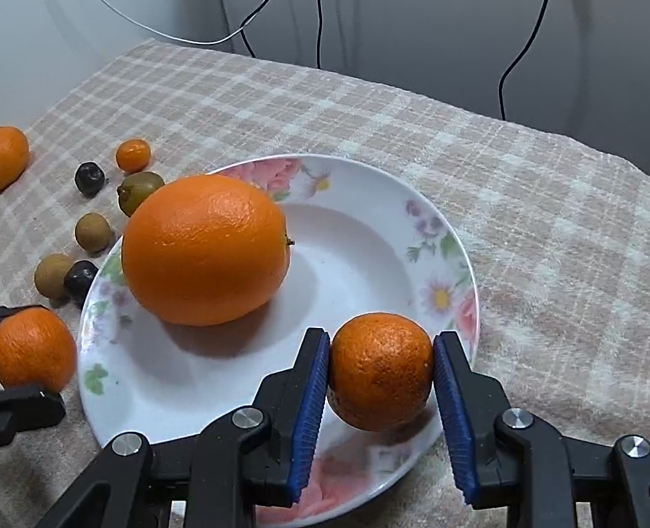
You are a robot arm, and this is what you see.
Say the depth of pixel (89, 102). Answer in mm.
About 378 millimetres.
Are the camera and pixel (254, 115) separated by more than 500 millimetres? Return a boolean.
False
If you measured from the camera, how much farther would pixel (441, 131) be than pixel (136, 255) (mm)?
About 103 millimetres.
Distance of pixel (416, 489) from the lens (mm)?
About 138 millimetres.
Is the distance from the camera to pixel (422, 404) greater than the distance to pixel (175, 254)? Return a boolean.
False
how far pixel (254, 115) from pixel (175, 254)
Answer in mm.
About 186 millimetres.
